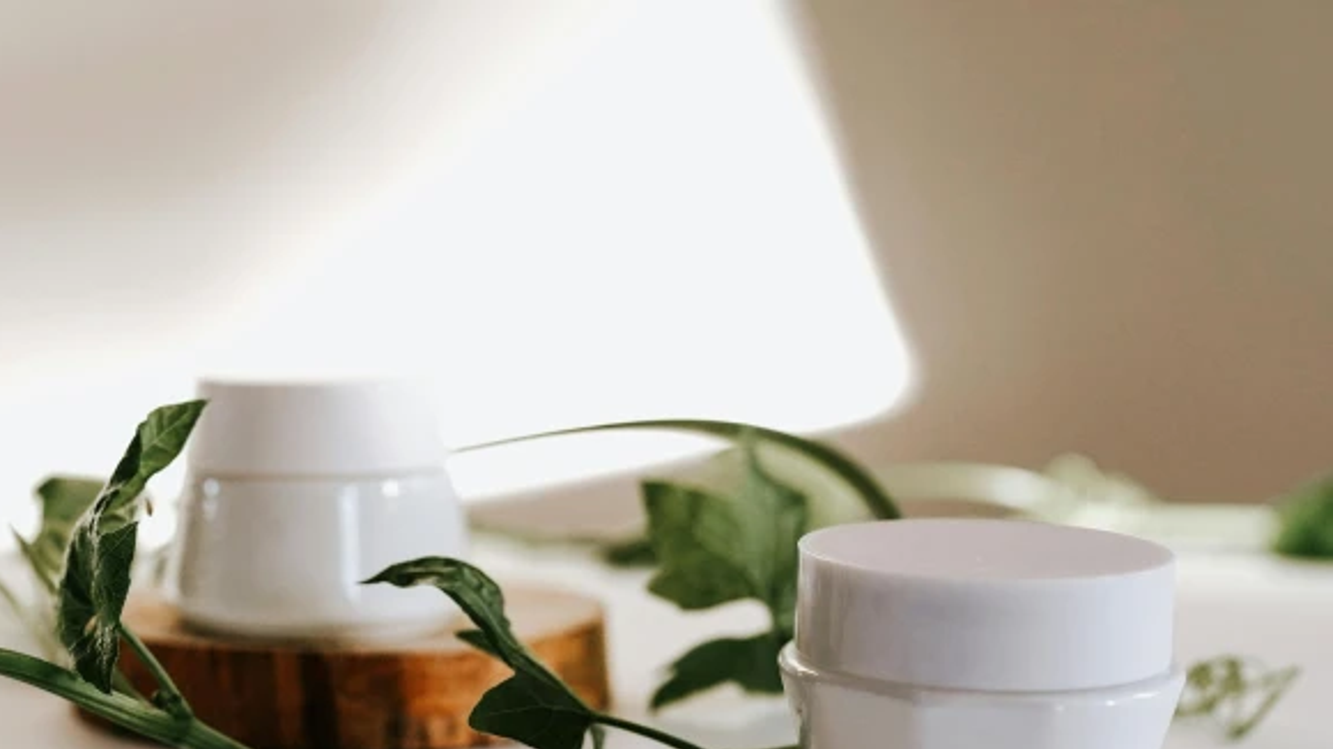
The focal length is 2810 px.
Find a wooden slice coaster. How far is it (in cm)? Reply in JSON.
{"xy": [361, 678], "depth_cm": 49.9}
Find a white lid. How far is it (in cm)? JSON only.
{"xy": [984, 603], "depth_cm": 38.2}
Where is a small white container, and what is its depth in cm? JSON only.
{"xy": [980, 699], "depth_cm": 38.2}
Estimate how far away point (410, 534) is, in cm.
51.2
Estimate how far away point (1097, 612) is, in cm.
38.3
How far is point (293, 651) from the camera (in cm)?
49.7
